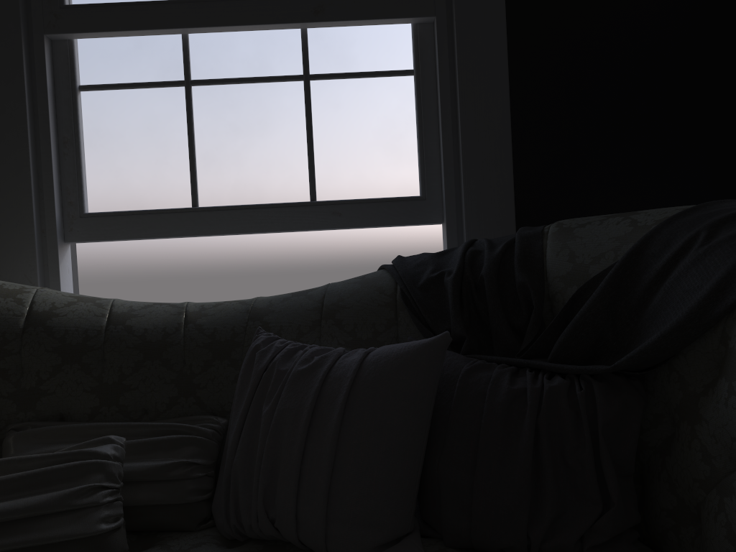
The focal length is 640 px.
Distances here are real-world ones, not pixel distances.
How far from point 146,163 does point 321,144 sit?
635mm

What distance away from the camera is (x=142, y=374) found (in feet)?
5.44

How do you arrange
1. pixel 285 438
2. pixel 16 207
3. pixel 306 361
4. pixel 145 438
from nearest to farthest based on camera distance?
1. pixel 285 438
2. pixel 306 361
3. pixel 145 438
4. pixel 16 207

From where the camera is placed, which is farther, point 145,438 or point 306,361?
point 145,438

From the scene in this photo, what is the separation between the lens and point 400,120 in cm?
232

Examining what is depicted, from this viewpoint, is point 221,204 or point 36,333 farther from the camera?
point 221,204

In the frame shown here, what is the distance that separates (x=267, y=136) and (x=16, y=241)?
938 millimetres

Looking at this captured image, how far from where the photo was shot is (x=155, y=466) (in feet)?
4.75

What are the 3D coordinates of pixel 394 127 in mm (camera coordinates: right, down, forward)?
(95, -586, 2318)

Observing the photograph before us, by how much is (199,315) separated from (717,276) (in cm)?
127

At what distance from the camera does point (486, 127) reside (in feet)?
7.27

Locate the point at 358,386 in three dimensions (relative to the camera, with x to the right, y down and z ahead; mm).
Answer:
(-20, 203, 1326)

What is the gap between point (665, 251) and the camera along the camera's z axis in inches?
52.5

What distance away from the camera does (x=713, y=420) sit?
1.13m

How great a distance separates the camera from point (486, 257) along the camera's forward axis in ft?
5.38

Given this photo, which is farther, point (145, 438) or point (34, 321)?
point (34, 321)

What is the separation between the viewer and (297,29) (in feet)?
7.56

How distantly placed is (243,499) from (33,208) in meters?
1.42

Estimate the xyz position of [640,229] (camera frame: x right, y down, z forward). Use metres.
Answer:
(0.61, -0.13, 1.44)

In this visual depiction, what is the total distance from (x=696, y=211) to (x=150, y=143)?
180 cm

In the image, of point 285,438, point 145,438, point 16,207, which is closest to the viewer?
point 285,438

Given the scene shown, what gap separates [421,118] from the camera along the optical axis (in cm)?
230

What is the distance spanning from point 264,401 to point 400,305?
463 millimetres
